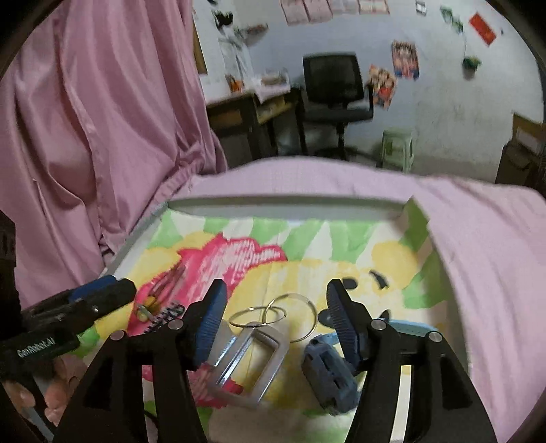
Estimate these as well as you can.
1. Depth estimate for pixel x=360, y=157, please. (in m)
Depth: 1.680 metres.
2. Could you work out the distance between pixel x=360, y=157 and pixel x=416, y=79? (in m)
About 0.990 metres, straight-line.
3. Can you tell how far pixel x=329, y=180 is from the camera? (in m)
The camera is 0.342 metres from pixel x=329, y=180.
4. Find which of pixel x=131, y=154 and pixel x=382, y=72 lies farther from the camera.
Pixel x=382, y=72 lies farther out.
